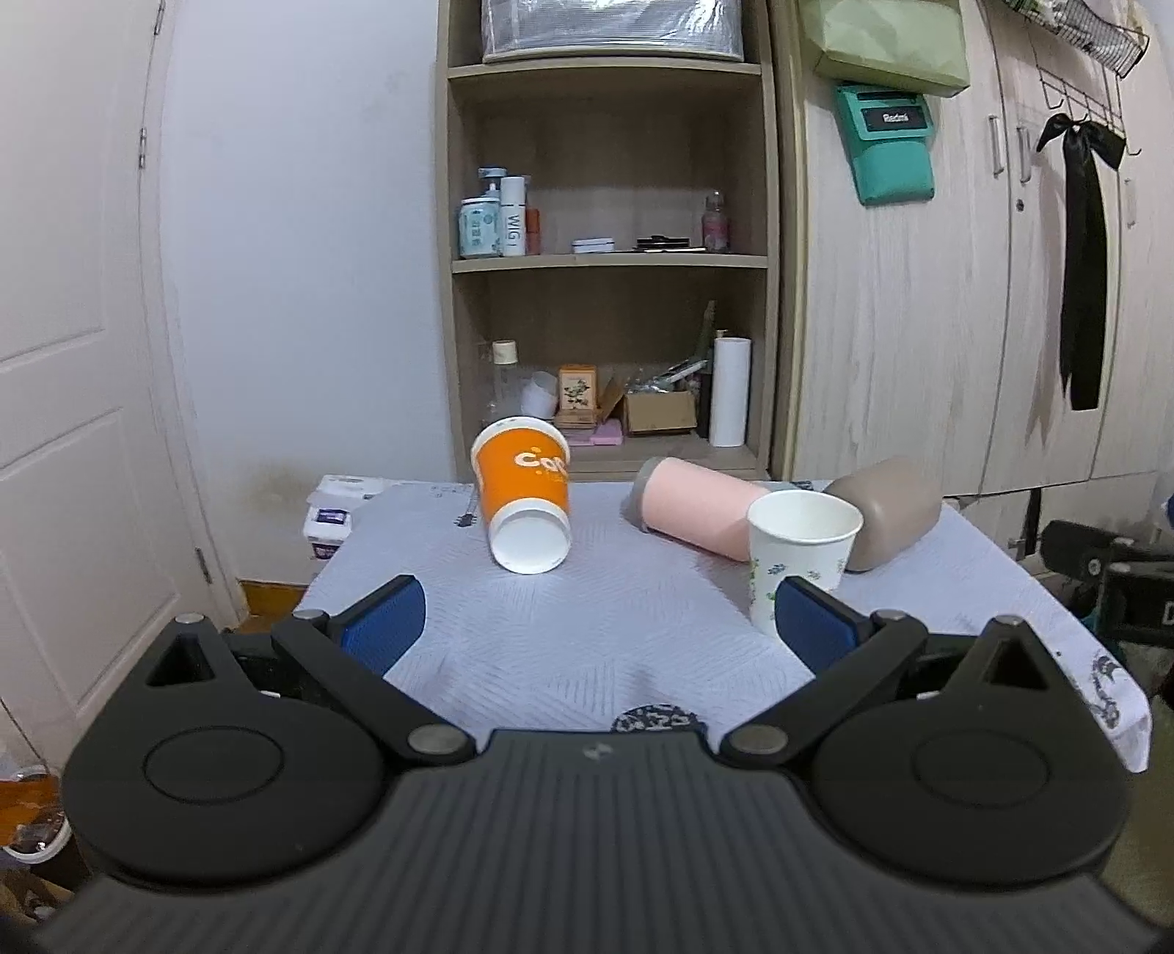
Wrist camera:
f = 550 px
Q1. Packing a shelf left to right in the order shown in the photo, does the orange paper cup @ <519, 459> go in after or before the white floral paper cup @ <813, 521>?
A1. before

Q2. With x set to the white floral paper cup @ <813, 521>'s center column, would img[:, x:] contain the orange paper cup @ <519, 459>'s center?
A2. no

